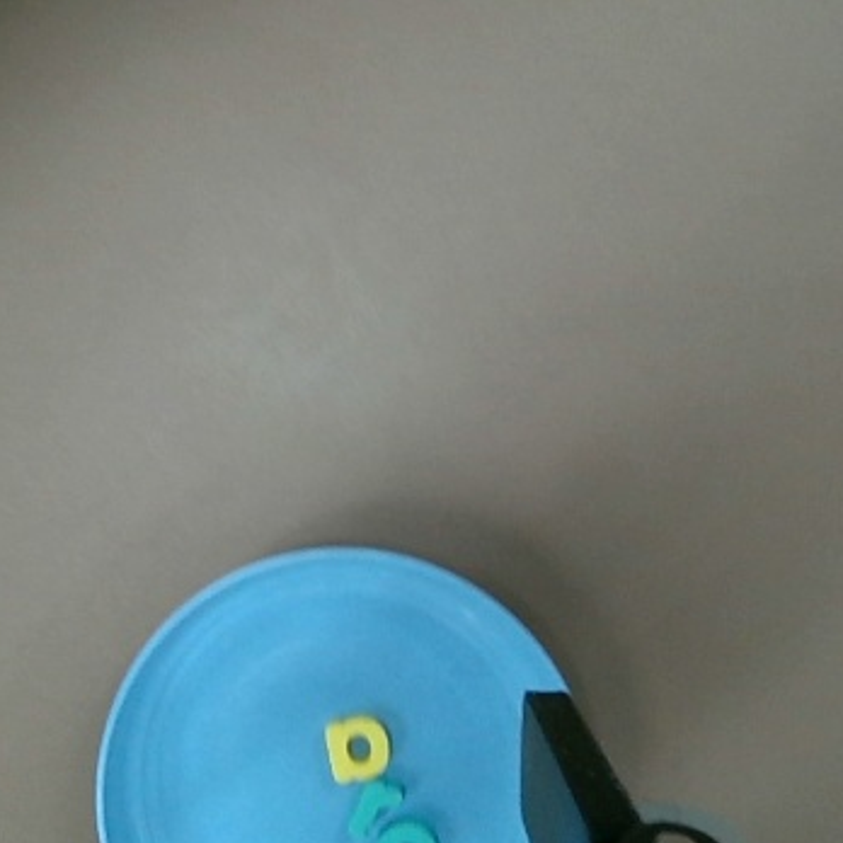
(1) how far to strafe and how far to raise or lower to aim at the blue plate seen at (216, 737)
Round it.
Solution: Left by 3 cm, then down by 11 cm.
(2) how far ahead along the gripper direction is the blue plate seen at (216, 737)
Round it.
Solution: About 21 cm.
